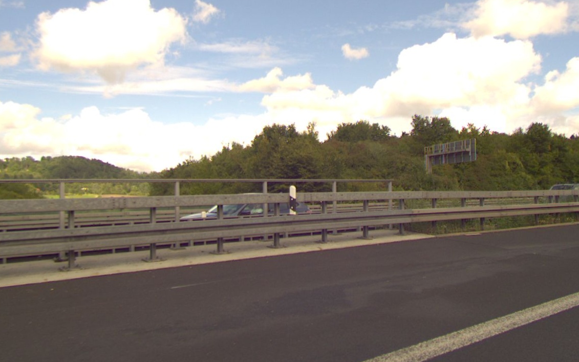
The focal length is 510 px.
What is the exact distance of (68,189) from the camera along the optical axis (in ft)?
28.3

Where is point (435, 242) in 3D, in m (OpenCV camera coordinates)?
(3.25, 1.31, 11.43)

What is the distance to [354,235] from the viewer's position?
1207 centimetres

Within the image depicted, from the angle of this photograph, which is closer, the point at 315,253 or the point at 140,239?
the point at 140,239

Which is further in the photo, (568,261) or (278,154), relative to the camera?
(278,154)

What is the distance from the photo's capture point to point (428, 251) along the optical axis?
32.6ft

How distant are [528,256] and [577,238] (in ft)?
12.3

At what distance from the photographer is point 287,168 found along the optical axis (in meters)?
33.0

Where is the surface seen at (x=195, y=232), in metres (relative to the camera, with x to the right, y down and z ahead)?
(-1.60, 0.83, 8.56)

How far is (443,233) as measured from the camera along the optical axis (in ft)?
42.1

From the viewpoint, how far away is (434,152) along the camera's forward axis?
65033mm

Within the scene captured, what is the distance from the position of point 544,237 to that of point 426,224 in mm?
2774

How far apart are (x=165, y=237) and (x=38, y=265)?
1948mm

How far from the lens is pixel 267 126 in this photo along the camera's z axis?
6634 centimetres

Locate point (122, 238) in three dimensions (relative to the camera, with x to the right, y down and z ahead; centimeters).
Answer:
(-257, 85, 778)

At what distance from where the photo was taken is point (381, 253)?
9712mm

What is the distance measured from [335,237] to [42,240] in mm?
6428

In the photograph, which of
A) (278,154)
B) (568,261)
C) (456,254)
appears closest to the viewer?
(568,261)

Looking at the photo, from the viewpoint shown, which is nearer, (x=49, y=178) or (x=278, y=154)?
(x=49, y=178)

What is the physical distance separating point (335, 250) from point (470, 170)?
7093 cm

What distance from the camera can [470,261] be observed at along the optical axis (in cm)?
883

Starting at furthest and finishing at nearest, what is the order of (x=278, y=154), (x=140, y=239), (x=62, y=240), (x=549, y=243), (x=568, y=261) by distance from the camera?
(x=278, y=154), (x=549, y=243), (x=568, y=261), (x=140, y=239), (x=62, y=240)

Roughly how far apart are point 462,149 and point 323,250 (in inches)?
2147
